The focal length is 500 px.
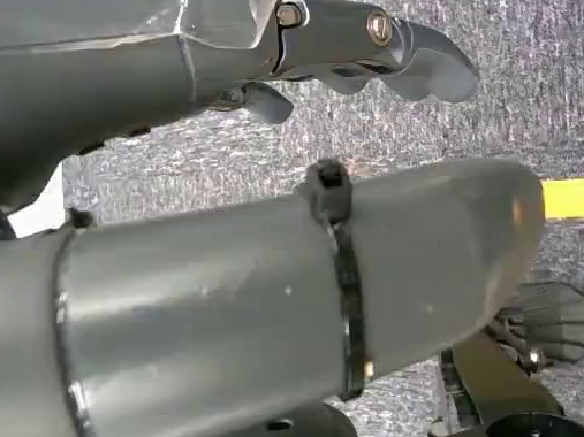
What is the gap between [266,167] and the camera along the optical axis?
2.519ft

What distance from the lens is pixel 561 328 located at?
0.52 meters

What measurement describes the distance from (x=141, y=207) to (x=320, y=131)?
16.25 inches

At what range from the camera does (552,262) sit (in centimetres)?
52.4

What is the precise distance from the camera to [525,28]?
1.726 ft

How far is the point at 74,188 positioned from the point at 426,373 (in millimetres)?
788

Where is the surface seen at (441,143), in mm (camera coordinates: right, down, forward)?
(186, -94, 595)

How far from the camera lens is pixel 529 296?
535 millimetres

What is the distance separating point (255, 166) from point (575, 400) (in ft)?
1.77

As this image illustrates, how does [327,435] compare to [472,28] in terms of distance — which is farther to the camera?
[472,28]

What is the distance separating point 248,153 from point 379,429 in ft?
1.49

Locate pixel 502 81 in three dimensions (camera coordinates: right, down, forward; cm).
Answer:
(24.4, -16.0, 54.5)

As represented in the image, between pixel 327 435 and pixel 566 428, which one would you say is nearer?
pixel 327 435

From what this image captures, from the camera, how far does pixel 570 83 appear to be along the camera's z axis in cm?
50.2

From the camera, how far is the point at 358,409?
2.300ft

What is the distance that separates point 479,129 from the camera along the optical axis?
1.854ft

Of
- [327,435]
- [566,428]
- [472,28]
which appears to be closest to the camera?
[327,435]

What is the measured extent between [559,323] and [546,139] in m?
0.21

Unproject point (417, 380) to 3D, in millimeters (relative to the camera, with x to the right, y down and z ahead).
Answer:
(168, 216, 642)

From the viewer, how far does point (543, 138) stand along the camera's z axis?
1.715 ft

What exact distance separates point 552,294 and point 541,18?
1.016 feet

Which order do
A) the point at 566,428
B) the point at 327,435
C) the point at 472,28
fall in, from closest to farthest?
the point at 327,435, the point at 566,428, the point at 472,28
